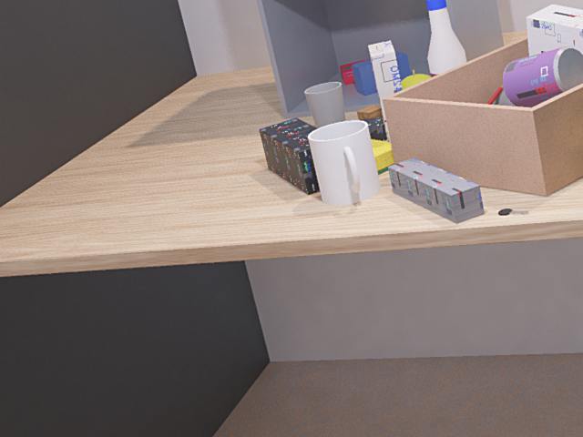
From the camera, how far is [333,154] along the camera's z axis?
1.767m

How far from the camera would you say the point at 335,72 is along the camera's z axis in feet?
8.416

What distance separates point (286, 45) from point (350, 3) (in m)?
0.232

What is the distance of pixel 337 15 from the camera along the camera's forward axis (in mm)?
2535

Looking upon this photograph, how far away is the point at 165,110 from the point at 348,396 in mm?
821

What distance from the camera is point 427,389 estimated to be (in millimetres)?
2856

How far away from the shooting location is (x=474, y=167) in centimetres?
172.5

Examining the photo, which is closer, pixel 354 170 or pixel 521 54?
pixel 354 170

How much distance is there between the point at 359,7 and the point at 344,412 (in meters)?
0.950

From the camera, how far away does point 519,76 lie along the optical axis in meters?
1.778

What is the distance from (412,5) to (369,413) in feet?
3.121

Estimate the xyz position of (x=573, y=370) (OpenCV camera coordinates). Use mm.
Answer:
(648, 348, 2786)

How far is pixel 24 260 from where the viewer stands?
1.892 metres

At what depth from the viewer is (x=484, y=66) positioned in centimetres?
193.7

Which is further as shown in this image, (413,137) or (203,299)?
(203,299)

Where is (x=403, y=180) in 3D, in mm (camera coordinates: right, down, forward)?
(160, -54, 1741)

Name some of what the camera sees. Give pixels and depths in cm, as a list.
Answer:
- cup (326,104): 206.1 cm
- box (436,190): 164.0 cm

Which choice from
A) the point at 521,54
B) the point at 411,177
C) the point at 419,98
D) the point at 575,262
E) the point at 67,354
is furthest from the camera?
the point at 575,262
